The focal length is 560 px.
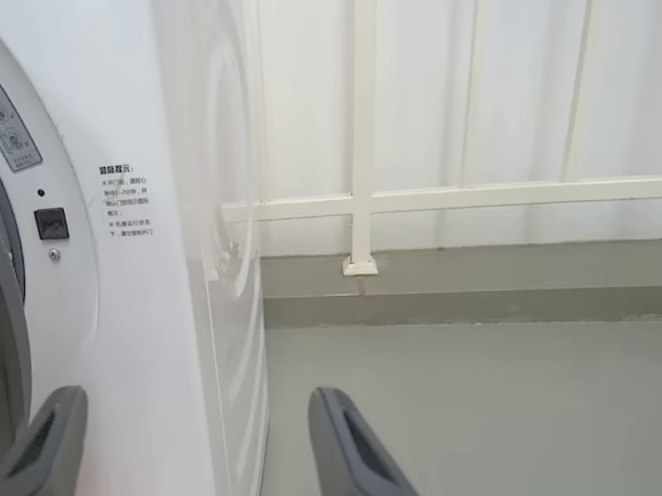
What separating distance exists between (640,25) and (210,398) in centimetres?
128.8

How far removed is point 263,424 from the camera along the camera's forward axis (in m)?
0.86

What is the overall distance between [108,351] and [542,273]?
3.750 ft

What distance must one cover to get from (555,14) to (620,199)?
0.40 meters

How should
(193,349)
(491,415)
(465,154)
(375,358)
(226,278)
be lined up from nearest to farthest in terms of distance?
1. (193,349)
2. (226,278)
3. (491,415)
4. (375,358)
5. (465,154)

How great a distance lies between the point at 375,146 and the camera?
4.701 ft

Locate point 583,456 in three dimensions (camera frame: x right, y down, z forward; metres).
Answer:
(0.364, 0.307, 0.889)

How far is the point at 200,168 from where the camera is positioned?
1.398 feet

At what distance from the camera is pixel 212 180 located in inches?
18.84

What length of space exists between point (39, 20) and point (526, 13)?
122.2 cm

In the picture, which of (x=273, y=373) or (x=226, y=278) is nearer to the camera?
(x=226, y=278)

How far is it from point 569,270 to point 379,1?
703 mm

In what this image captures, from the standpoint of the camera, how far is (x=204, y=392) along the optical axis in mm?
417

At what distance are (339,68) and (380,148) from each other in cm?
20.2

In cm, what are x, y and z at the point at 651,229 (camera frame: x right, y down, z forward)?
(72.5, -2.9, 155.4)

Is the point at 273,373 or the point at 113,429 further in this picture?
the point at 273,373

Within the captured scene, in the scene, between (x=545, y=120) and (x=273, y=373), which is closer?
(x=273, y=373)

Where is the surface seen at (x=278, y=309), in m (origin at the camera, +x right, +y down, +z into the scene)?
(-0.119, 0.136, 1.289)

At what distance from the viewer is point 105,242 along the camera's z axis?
36.8 centimetres

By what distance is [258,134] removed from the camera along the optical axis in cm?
137.9

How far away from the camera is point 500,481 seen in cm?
83.1

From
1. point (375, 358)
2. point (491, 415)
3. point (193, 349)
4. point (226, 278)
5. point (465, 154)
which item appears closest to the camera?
point (193, 349)

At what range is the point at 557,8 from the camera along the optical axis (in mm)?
1369
